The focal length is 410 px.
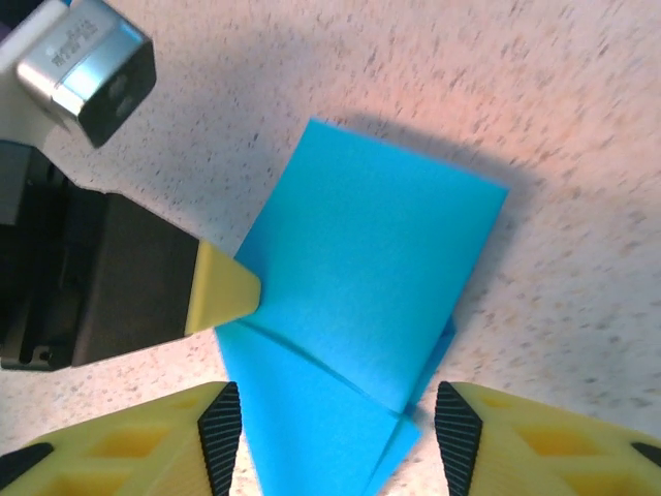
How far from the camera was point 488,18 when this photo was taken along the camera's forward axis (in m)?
0.199

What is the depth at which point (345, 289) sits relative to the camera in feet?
0.552

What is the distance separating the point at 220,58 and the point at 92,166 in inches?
6.23

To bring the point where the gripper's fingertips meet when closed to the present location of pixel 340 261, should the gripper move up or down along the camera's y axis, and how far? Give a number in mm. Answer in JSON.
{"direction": "up", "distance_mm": 30}

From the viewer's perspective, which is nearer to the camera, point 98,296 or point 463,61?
point 98,296

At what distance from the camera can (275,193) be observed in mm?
186

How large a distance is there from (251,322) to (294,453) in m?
0.057

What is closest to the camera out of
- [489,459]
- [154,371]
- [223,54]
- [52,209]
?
[489,459]

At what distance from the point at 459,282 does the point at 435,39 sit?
0.135 meters

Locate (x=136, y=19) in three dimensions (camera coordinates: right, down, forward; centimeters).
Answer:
(-18.9, -22.6, 38.8)

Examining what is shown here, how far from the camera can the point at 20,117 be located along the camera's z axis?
14.5 cm

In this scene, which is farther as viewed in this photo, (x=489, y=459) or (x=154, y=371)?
(x=154, y=371)

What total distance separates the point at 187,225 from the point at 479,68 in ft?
0.655

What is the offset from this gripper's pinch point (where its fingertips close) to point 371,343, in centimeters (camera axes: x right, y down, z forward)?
(1.4, 0.2, 7.0)

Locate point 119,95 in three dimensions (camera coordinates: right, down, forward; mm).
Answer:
(-84, -62, 159)

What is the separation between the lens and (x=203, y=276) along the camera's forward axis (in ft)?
0.480

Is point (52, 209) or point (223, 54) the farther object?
point (223, 54)

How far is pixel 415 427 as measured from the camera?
0.165 m

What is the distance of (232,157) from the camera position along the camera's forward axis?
0.267 metres

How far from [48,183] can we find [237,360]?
0.319 ft

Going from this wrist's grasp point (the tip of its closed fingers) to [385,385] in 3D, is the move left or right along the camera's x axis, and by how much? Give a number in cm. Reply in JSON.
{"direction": "right", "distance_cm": 2.0}

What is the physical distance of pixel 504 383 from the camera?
0.510 feet

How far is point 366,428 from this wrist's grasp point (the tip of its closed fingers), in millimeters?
76

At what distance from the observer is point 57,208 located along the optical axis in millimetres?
137

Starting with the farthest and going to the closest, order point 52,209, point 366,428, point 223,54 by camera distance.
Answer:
point 223,54 → point 366,428 → point 52,209

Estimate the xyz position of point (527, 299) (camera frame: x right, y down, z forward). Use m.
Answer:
(0.077, 0.019, 0.159)

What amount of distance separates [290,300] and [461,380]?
0.078 meters
